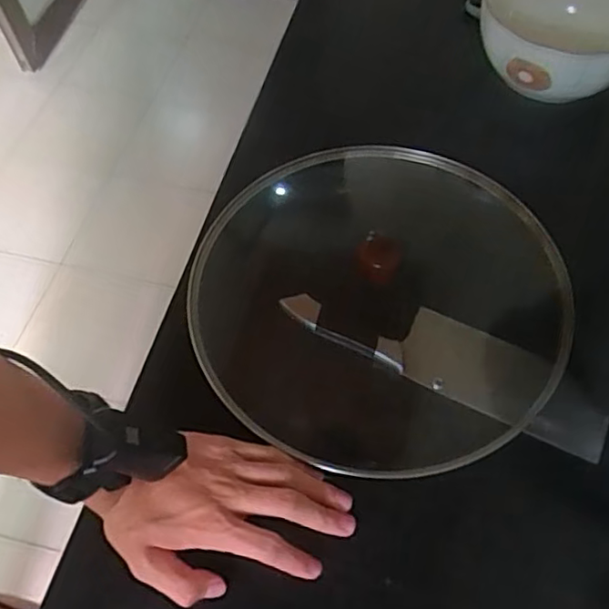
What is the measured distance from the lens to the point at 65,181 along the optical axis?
1.757 meters

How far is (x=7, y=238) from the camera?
1687mm

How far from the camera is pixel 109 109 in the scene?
1.860m

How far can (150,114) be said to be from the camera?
1.919 meters

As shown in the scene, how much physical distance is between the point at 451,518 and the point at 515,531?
52 millimetres

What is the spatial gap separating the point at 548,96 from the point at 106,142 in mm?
1493

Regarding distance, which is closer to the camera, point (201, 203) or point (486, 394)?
point (486, 394)

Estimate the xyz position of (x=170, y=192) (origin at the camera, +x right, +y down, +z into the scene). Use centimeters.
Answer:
(-37.8, -31.8, 170.3)

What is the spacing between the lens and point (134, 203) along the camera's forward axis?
1.744 metres

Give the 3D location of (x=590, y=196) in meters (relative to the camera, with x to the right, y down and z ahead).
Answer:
(0.257, -0.097, 0.525)

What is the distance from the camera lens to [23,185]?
172.8 centimetres

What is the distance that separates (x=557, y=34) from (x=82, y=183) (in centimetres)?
142.4

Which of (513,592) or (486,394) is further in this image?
(486,394)

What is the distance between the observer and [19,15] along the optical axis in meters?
1.646

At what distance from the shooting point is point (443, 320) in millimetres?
515

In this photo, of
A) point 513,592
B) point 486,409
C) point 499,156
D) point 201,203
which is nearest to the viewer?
point 513,592

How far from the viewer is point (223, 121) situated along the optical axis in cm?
195.4

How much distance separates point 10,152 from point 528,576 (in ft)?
5.725

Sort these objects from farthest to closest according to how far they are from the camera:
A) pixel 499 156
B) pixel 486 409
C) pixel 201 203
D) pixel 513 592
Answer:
pixel 201 203
pixel 499 156
pixel 486 409
pixel 513 592

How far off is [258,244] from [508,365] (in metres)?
0.352

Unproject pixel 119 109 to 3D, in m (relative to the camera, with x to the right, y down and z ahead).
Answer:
(-0.575, -0.609, 1.873)

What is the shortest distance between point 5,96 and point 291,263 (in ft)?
4.722

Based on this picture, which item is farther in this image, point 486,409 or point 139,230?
point 139,230
